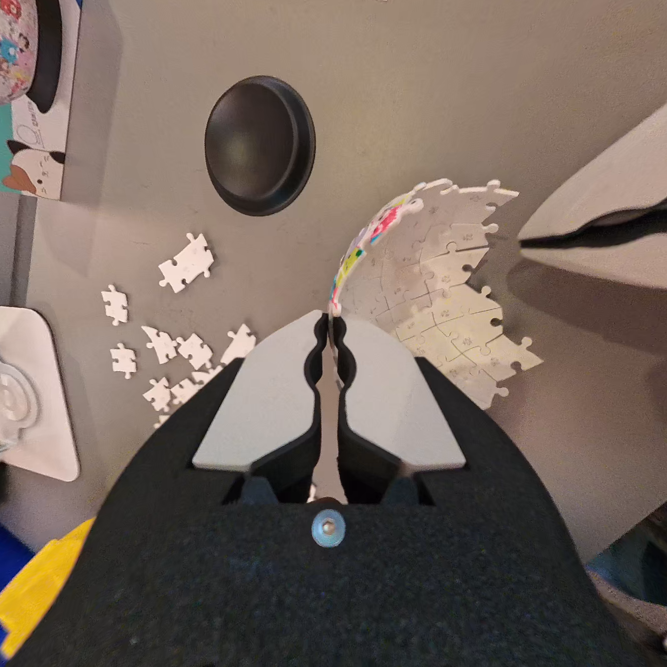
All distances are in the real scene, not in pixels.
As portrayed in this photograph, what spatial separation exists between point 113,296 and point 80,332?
73 millimetres

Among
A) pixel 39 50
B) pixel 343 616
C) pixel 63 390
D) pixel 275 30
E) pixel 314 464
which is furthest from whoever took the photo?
pixel 63 390

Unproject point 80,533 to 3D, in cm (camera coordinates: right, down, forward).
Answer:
(-20.3, 16.0, 22.5)

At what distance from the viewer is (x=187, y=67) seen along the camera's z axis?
0.210 metres

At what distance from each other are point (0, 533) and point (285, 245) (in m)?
0.662

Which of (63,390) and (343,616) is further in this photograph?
(63,390)

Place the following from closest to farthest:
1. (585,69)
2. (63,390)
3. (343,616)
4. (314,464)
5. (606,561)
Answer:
(343,616)
(314,464)
(585,69)
(606,561)
(63,390)

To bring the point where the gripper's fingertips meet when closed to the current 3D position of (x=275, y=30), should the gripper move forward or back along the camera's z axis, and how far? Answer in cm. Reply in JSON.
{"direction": "forward", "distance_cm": 4.5}

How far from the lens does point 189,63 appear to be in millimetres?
209

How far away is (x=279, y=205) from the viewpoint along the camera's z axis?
21.0cm

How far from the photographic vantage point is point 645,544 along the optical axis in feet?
0.822

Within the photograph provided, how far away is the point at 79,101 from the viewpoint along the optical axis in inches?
9.56

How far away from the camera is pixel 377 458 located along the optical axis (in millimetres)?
66

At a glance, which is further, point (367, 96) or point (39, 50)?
point (39, 50)

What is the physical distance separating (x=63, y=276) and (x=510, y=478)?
40.7cm

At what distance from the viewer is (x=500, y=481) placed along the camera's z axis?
6.0 cm

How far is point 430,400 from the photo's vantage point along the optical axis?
0.260 feet

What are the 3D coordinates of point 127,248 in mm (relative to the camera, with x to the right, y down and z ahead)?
(-194, -80, 263)

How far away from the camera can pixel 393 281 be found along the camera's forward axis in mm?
183

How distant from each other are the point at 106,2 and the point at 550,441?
0.467 meters

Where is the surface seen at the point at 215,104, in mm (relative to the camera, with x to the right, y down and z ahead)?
(-83, -162, 198)

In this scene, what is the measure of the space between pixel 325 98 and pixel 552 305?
202mm

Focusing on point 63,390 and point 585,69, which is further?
point 63,390

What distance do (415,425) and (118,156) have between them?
0.323m

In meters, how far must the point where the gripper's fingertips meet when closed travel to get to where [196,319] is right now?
0.170

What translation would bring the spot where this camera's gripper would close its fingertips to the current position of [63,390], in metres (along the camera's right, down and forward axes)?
(-0.320, 0.078, 0.190)

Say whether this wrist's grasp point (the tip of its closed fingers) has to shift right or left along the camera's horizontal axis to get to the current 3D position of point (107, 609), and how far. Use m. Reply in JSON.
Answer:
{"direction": "left", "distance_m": 0.031}
